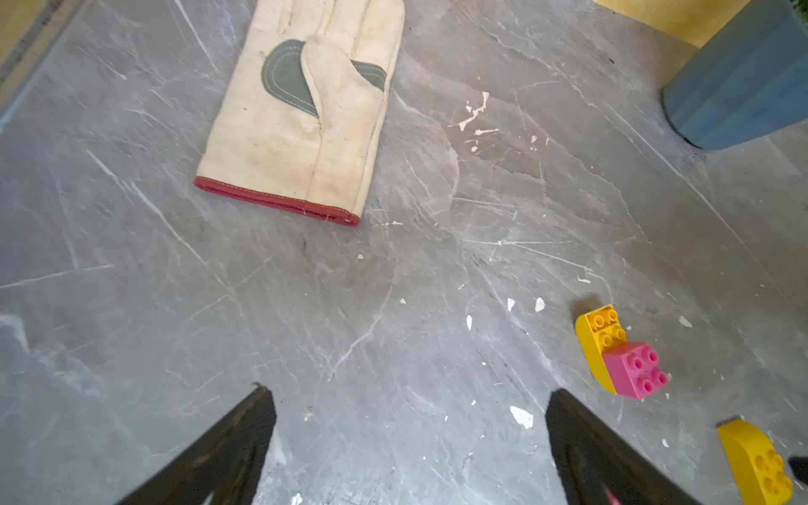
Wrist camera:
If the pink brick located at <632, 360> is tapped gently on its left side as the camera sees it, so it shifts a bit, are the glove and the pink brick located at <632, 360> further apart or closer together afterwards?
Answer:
further apart
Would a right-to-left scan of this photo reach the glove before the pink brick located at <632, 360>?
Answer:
no
